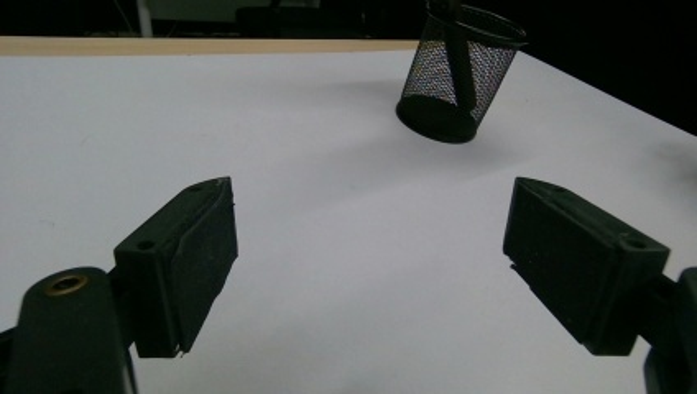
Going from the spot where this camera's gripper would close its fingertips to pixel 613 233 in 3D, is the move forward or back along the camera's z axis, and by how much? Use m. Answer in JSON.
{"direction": "back", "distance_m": 0.038}

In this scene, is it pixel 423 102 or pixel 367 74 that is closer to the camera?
pixel 423 102

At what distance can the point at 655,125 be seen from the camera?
0.503 m

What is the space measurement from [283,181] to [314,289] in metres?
0.087

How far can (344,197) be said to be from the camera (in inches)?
9.52

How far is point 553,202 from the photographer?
0.286 ft

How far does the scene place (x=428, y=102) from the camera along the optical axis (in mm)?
315

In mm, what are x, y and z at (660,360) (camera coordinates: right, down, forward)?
(57, 30, 65)

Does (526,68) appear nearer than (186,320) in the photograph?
No

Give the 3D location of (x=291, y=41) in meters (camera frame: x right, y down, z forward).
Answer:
(-0.080, -0.219, 0.500)

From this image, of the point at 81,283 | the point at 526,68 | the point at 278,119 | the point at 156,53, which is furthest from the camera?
the point at 526,68

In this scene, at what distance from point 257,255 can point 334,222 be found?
0.053m

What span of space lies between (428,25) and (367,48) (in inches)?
10.69

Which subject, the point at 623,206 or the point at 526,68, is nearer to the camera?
the point at 623,206

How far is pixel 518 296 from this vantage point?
209 millimetres

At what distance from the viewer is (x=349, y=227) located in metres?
0.221

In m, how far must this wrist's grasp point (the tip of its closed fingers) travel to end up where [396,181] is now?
0.160

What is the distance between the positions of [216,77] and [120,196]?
0.171 meters

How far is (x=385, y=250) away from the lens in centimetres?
21.4

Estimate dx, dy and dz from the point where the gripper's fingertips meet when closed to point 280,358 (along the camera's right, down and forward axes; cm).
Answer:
(-3.9, 6.8, 4.1)

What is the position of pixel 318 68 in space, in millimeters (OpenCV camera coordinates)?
(-34, -145, 399)

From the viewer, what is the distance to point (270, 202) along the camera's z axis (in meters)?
0.223

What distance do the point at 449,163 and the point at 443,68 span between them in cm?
7.9

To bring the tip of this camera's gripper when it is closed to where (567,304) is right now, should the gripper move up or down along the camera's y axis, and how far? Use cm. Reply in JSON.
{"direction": "down", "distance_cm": 2.3}

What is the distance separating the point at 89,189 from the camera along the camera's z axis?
0.199 m

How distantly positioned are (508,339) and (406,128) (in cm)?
20.7

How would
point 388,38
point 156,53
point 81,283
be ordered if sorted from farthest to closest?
1. point 388,38
2. point 156,53
3. point 81,283
